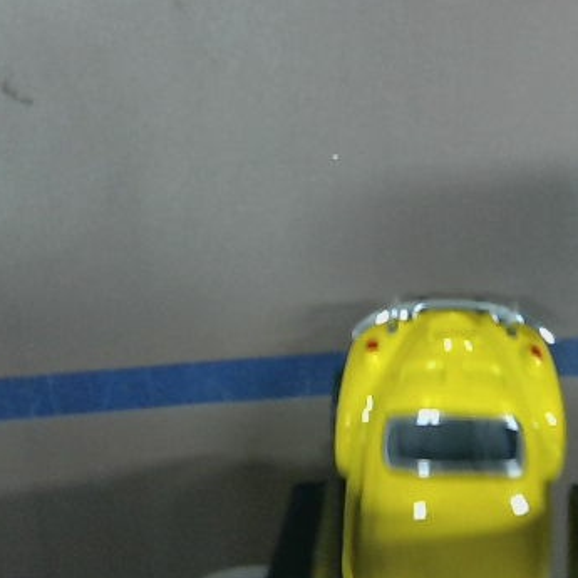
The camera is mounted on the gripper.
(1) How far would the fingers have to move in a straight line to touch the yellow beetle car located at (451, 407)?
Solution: 0.028 metres
